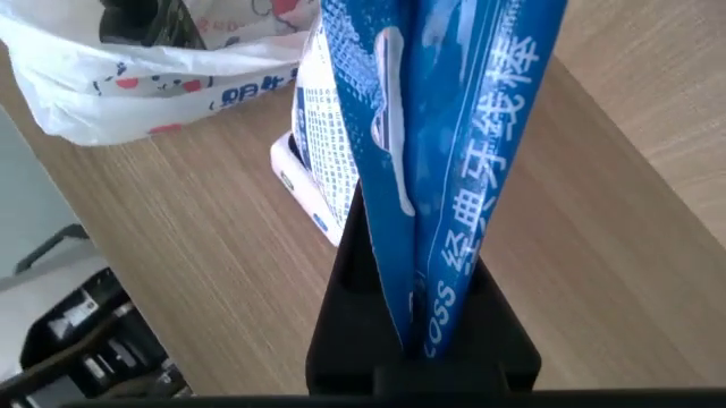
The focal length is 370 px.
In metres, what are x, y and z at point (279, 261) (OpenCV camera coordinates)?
(-0.070, 0.050, 0.314)

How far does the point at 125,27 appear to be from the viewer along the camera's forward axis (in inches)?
9.59

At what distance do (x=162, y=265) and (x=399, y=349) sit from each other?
28.2 cm

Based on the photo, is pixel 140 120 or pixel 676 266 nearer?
pixel 140 120

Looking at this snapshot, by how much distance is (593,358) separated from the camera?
0.341 m

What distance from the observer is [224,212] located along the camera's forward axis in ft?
1.034

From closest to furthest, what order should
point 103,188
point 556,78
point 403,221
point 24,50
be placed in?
1. point 403,221
2. point 24,50
3. point 103,188
4. point 556,78

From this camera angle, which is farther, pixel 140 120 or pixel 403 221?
pixel 140 120

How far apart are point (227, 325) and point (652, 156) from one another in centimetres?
40.8

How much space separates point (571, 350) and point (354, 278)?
1.112ft

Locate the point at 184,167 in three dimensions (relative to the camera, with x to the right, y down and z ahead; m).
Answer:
(-0.153, -0.031, 0.318)

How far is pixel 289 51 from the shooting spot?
0.265m

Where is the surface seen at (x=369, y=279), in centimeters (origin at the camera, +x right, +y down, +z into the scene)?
(0.2, 1.8, 8.7)

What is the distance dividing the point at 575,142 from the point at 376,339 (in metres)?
0.382

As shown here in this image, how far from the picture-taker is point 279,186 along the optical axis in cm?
32.7

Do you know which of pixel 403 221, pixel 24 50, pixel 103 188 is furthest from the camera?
pixel 103 188

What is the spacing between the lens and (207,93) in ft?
1.007

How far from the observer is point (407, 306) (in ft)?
0.249

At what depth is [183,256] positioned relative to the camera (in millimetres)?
302

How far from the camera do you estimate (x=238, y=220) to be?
0.316 m

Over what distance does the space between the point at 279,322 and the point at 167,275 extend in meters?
0.098

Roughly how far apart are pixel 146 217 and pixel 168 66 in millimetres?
126

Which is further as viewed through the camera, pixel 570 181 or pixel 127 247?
pixel 570 181
